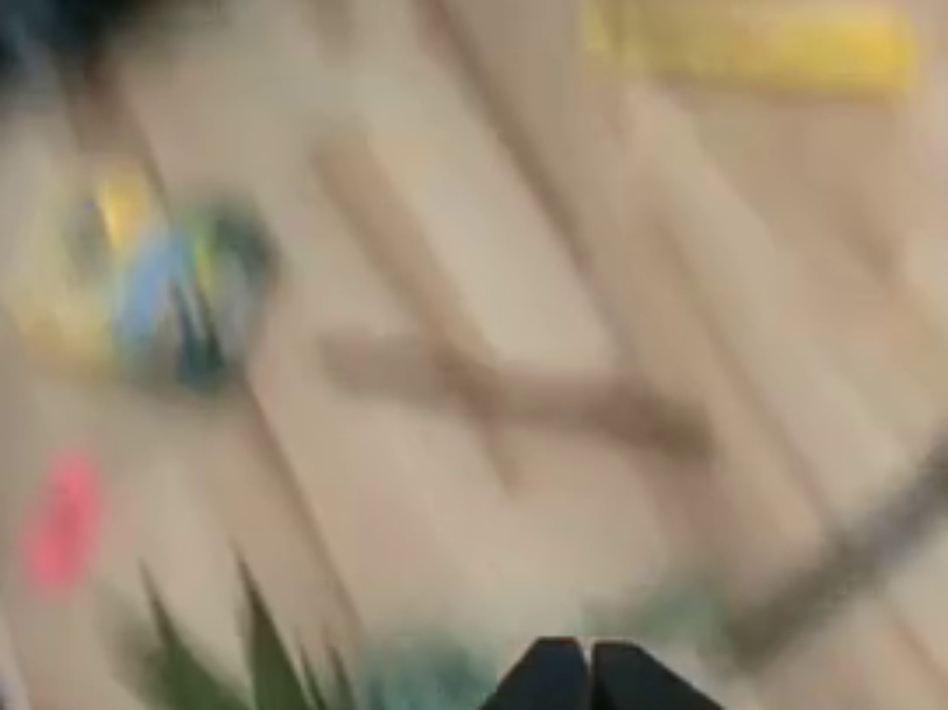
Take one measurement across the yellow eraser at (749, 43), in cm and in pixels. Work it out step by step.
True size ≈ 13.1 cm
Edge pixels: (585, 33), (913, 54)
Size in the image = √((913 - 585)² + (54 - 33)²) = 329 px
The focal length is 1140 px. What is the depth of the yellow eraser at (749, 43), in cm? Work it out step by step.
Depth = focal length × true size / size in the image = 1140 × 13.1 / 329 = 45.4 cm
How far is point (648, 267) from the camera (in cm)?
43.2
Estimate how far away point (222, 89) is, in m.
0.53
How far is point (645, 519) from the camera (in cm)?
40.1
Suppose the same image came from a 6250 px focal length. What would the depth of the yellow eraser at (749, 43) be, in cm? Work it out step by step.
Depth = focal length × true size / size in the image = 6250 × 13.1 / 329 = 248.9 cm
